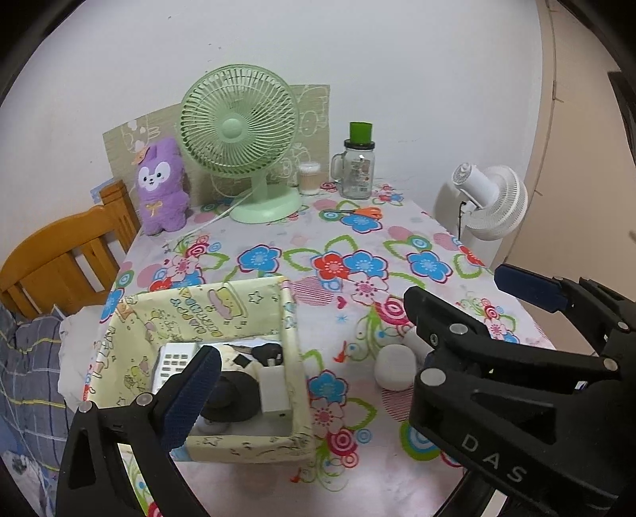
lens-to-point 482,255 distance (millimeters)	1172
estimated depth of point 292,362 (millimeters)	167
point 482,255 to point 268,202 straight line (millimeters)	1232
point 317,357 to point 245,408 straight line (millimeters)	104
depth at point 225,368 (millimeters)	236
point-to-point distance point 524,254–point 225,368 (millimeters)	1419
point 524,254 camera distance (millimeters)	970
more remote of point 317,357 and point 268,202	point 268,202
